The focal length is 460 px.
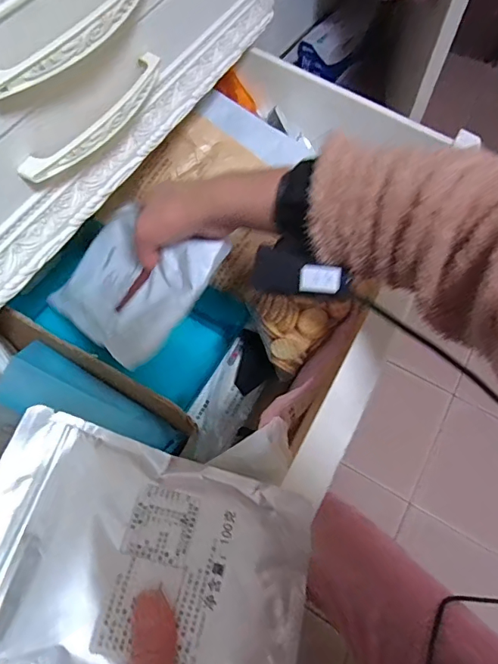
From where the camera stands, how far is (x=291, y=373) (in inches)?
18.73

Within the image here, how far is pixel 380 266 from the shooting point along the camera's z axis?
28.2cm

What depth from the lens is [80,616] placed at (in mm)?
224

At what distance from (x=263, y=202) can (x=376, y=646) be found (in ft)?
1.608

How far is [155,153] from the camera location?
20.64 inches

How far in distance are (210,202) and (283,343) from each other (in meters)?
0.172

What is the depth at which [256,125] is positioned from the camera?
0.530m

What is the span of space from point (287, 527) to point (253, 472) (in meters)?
0.111

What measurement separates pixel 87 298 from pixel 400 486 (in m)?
1.013

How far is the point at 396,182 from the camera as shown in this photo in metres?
0.257

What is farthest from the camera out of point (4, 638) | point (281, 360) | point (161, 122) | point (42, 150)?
point (281, 360)

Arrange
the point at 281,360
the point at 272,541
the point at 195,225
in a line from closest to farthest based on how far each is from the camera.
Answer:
the point at 272,541 < the point at 195,225 < the point at 281,360

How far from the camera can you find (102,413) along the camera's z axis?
393mm

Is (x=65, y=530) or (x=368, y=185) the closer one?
(x=65, y=530)

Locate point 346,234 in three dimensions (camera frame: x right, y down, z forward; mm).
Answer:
(58, -59, 278)

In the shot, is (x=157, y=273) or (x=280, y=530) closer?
(x=280, y=530)

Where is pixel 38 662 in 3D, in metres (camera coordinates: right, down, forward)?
(-0.098, 0.154, 0.216)

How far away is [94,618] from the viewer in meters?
0.224

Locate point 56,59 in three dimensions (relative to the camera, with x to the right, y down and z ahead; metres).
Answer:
(-0.110, -0.155, 0.264)

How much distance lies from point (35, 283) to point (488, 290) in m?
0.449

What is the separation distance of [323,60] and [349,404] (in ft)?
4.806

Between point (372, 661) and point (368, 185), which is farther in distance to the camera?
point (372, 661)

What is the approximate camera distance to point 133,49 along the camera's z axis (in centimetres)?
34.6
